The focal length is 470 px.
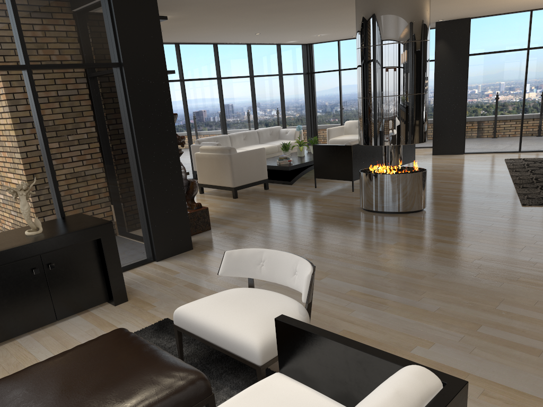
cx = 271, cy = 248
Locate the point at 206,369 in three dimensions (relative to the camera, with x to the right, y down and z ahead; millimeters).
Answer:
(-419, 774, 2998)

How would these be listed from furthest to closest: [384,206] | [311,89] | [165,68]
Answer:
[311,89] > [384,206] > [165,68]

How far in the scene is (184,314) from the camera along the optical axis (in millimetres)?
2868

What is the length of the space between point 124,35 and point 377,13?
2917 mm

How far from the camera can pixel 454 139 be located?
1025cm

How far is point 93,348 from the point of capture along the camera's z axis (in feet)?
7.97

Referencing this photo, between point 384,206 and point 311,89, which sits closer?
point 384,206

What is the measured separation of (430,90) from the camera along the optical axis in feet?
37.0

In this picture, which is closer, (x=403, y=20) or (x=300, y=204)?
(x=403, y=20)

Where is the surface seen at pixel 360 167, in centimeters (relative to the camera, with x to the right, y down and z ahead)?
(145, -133, 766)

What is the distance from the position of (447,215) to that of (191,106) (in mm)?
6146

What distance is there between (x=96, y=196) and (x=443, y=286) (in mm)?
3348

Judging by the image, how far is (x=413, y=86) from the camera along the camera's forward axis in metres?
5.61

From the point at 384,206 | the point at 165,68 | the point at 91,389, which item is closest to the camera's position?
the point at 91,389

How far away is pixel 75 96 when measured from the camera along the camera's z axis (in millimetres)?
4318

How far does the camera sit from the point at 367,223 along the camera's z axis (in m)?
5.84

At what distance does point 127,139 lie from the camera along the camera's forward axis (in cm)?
475

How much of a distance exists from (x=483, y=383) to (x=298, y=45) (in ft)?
35.8

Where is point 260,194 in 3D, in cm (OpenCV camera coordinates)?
(-19, -92, 804)

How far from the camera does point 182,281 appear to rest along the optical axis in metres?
4.53

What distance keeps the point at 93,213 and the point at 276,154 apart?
21.2 ft

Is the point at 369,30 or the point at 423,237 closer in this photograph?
the point at 423,237

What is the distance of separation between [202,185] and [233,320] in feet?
19.9
